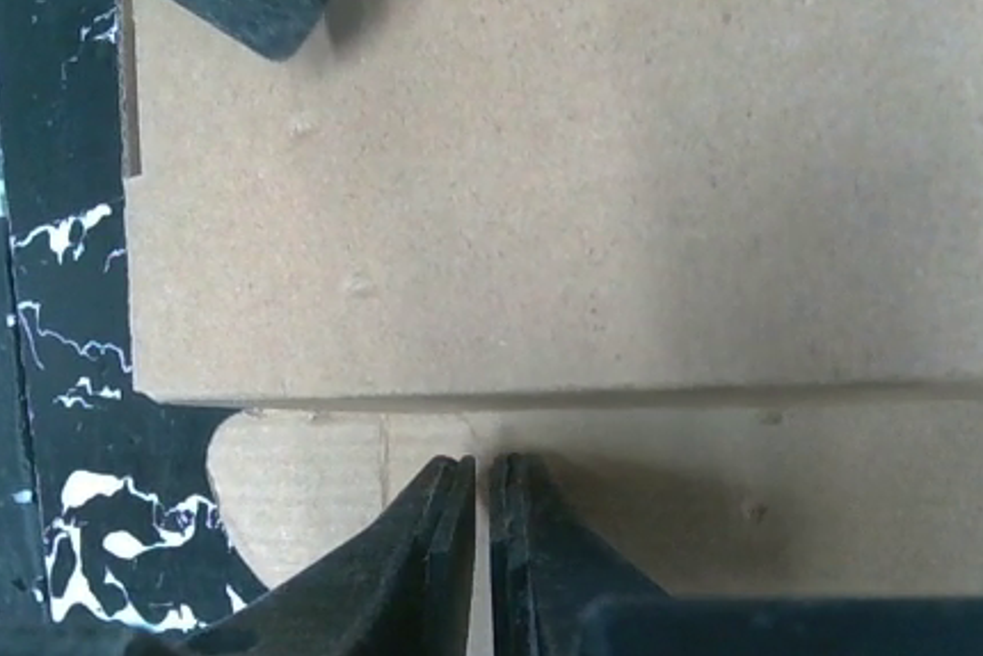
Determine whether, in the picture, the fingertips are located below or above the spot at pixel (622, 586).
Above.
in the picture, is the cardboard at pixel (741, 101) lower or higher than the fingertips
Higher.
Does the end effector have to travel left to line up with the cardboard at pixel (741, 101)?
No.
